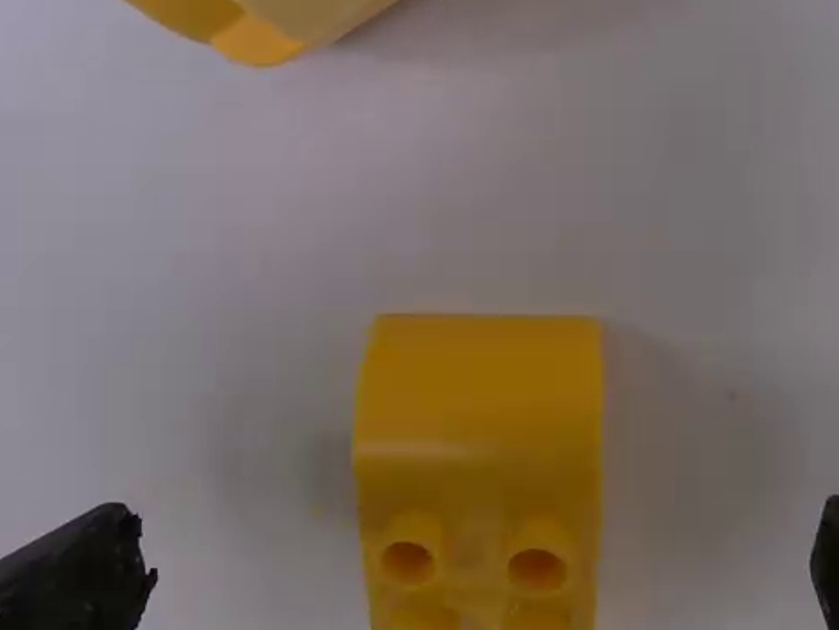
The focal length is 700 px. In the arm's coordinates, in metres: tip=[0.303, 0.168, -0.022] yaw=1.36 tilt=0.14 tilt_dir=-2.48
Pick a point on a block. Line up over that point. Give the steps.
Block: at (480, 420)
Where the gripper would land: (478, 540)
Error right in the image ≈ 0.000 m
Error up in the image ≈ 0.022 m
Image right, in the arm's axes = (cos(yaw), sin(yaw)) = (cos(1.36), sin(1.36)) = (0.209, 0.978)
Image up, in the arm's axes = (-sin(yaw), cos(yaw)) = (-0.978, 0.209)
Move = error right × image right + error up × image up = 0.000 × (0.209, 0.978) + 0.022 × (-0.978, 0.209) = (-0.022, 0.005) m
New position = tip + move = (0.303, 0.168) + (-0.022, 0.005) = (0.281, 0.173) m
Length of the move = √((-0.022)² + 0.005²) = 0.023 m
Lined up to begin with (within 0.02 m)? 0.023 ≥ 0.02, so no
